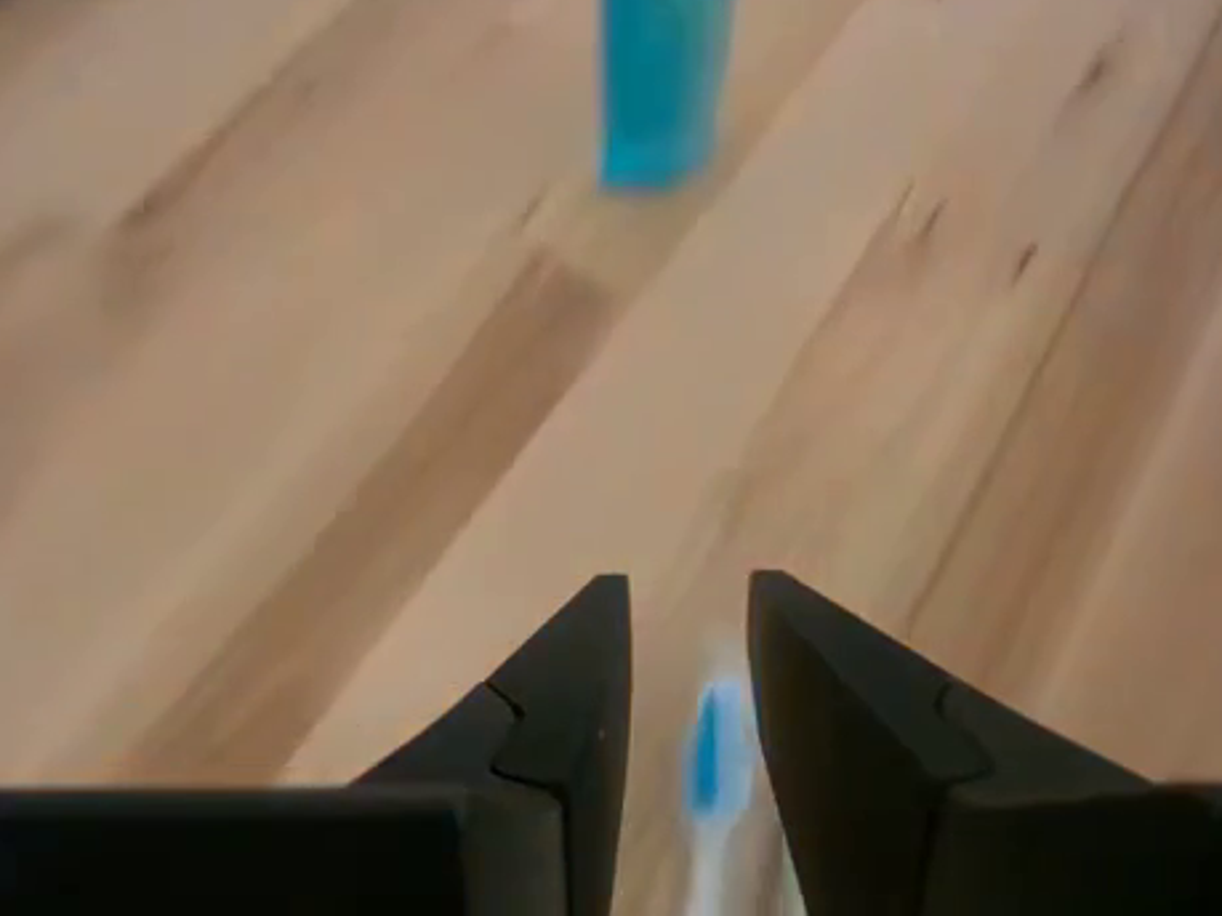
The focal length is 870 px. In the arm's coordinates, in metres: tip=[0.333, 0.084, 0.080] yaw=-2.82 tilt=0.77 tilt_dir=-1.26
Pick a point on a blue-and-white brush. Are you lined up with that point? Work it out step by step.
Blue-and-white brush: pixel (709, 749)
Where the gripper would land if it went straight down: (662, 694)
Gap right in the picture: about 0.011 m
Gap up in the picture: about -0.012 m
Picture right, in the arm's axes = (cos(yaw), sin(yaw)) = (cos(-2.82), sin(-2.82)) = (-0.949, -0.316)
Picture up, in the arm's axes = (-sin(yaw), cos(yaw)) = (0.316, -0.949)
Move = gap right * picture right + gap up * picture up = 0.011 * (-0.949, -0.316) + (-0.012) * (0.316, -0.949) = (-0.014, 0.008) m
New position = tip + move = (0.333, 0.084) + (-0.014, 0.008) = (0.319, 0.092) m
Distance to move = sqrt((-0.014)^2 + 0.008^2) = 0.016 m
Lined up (within 0.02 m)? 0.016 < 0.02, so yes
